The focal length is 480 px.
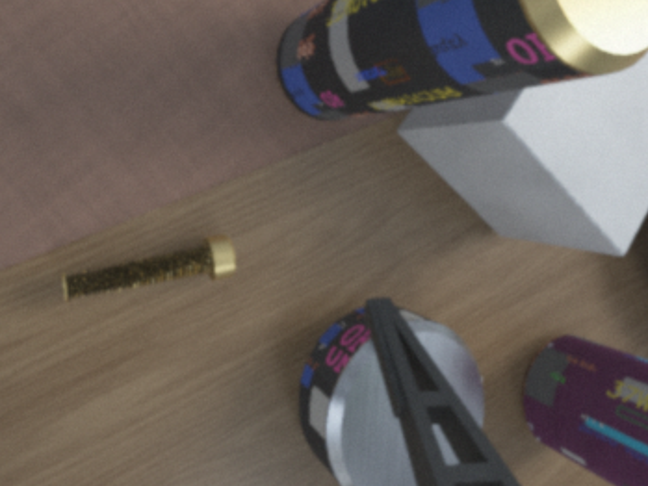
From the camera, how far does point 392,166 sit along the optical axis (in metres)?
0.254

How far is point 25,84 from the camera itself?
0.533 feet

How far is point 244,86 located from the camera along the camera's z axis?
0.208 metres

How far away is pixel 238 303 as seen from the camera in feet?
0.728

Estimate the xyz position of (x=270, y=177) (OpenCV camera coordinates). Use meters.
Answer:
(-0.027, -0.031, 0.220)

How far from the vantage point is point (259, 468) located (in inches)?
9.44

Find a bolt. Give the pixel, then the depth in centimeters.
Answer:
(155,269), 18.8 centimeters

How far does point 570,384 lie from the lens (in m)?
0.294

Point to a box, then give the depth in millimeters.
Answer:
(563,153), 215 millimeters

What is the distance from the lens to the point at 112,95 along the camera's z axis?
0.180 meters

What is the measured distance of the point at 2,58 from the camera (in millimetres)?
157

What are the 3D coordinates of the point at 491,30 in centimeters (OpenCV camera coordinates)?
(3.9, -5.1, 11.6)
